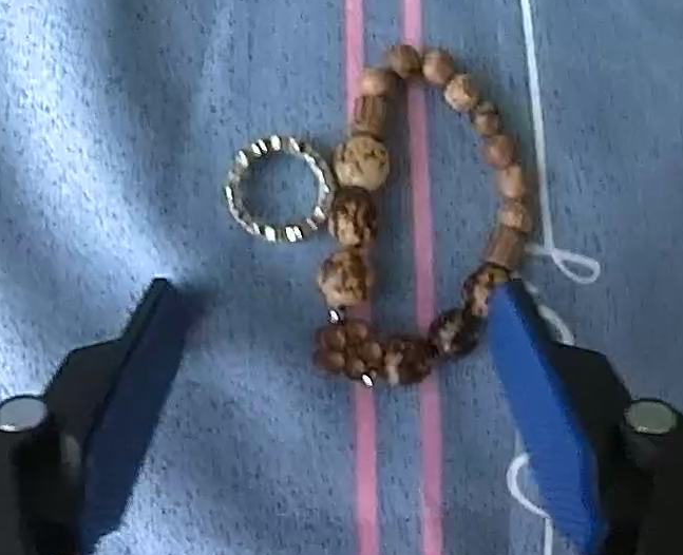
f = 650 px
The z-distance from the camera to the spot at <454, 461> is fourteen centimetres.
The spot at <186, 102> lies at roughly thirteen centimetres from the camera.
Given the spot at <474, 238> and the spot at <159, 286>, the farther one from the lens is the spot at <474, 238>.
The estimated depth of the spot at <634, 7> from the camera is sixteen centimetres.
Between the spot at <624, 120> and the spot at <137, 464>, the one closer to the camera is the spot at <137, 464>.
